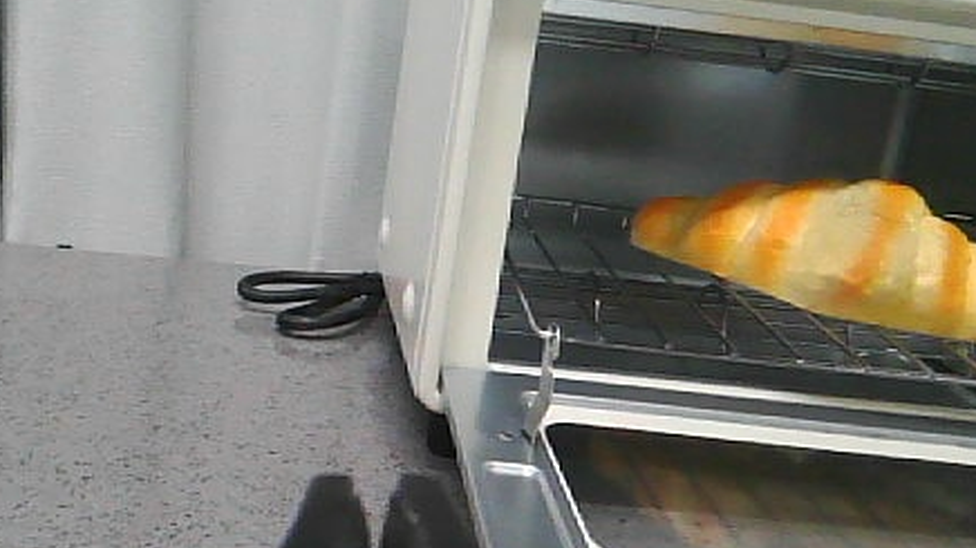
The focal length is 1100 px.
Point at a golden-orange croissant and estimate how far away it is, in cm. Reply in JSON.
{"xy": [854, 251], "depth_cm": 40.5}
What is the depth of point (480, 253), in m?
0.41
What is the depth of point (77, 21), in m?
0.64
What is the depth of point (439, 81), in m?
0.43
